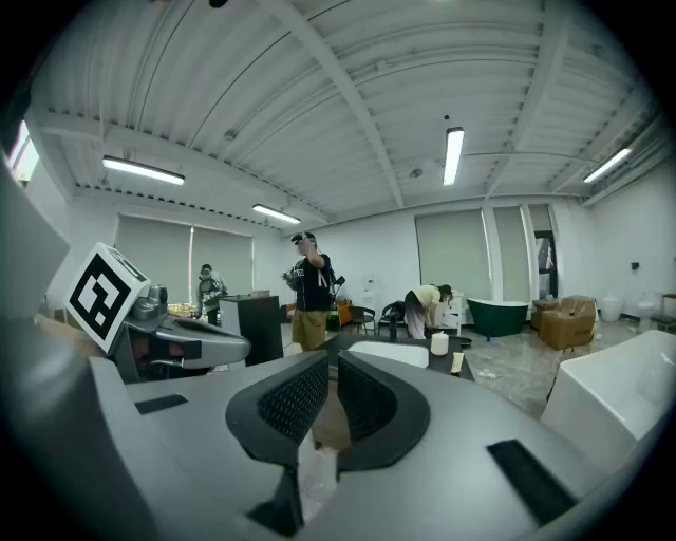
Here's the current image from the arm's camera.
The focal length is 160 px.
Checking the bent-over person @ (429, 300) against the standing person @ (312, 292), the one with less depth is the standing person.
Along the viewing axis, the spot at (296, 229) lies beyond the spot at (390, 209) by 143 centimetres.
The spot at (390, 209) lies at a distance from the spot at (295, 221) of about 216 centimetres.
The front-to-back separation from the spot at (266, 348) back to the spot at (295, 221) is 229 centimetres.
